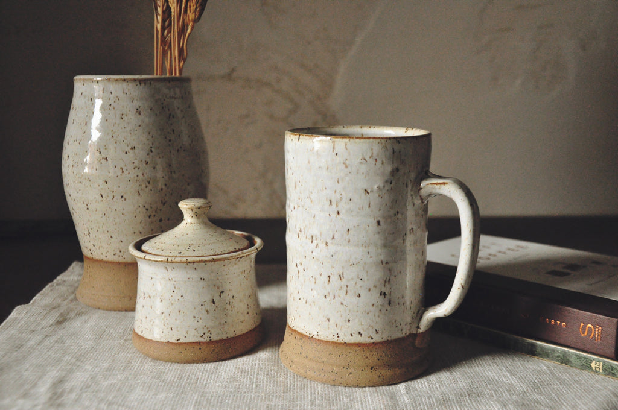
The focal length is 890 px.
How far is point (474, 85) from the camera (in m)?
0.82
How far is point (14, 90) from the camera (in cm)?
79.5
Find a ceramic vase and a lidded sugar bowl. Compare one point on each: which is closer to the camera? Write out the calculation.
Ceramic vase: pixel (128, 173), depth ≈ 61.7 cm
Lidded sugar bowl: pixel (196, 290), depth ≈ 54.8 cm
Compare the depths: 54.8 < 61.7
Closer to the camera: lidded sugar bowl
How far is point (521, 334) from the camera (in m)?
0.56
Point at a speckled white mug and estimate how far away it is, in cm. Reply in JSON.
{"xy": [364, 252], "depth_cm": 51.0}
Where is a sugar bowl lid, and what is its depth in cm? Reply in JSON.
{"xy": [196, 235], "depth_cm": 55.9}
